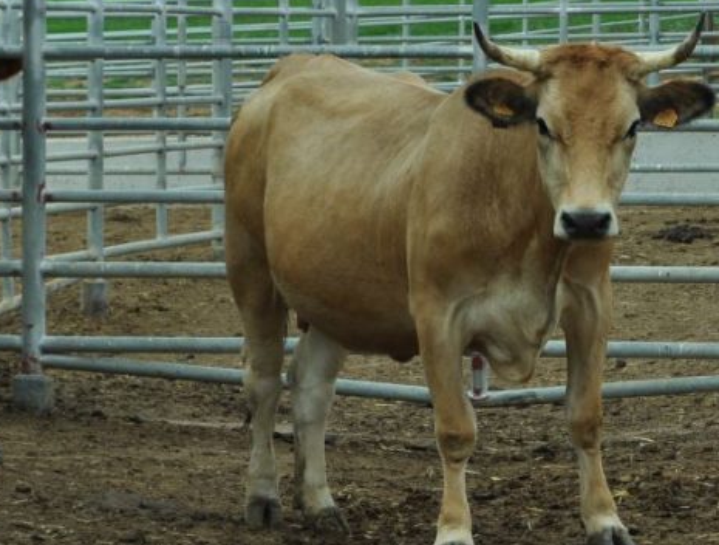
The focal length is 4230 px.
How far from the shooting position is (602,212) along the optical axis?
1101 centimetres

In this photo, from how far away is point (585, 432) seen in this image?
12.3 metres

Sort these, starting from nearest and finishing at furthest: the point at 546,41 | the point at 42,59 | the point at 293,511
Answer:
the point at 293,511, the point at 42,59, the point at 546,41

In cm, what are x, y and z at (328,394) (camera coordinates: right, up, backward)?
(-10, -39, -1369)

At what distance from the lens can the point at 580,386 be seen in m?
12.3

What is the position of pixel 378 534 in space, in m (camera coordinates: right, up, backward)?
(0.06, -0.81, -13.15)

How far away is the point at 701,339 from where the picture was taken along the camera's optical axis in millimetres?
19950

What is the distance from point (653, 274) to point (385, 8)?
11568 mm

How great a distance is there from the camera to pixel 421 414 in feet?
59.1

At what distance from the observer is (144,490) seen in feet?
46.8

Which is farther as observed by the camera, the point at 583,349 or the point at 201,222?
the point at 201,222

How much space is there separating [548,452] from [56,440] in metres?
1.86

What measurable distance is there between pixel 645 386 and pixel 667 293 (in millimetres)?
6490

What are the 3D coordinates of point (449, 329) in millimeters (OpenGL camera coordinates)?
(254, -160, -12010)

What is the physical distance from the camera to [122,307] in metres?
23.0

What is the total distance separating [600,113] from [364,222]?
5.49 ft

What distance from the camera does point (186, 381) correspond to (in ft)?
62.6

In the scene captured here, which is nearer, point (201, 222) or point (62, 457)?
point (62, 457)

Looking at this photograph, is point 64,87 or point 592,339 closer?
point 592,339

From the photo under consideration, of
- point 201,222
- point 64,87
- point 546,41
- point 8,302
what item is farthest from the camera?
point 64,87

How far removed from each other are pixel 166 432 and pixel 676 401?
2445mm

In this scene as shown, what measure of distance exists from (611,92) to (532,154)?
0.52m

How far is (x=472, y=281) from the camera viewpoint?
1200cm
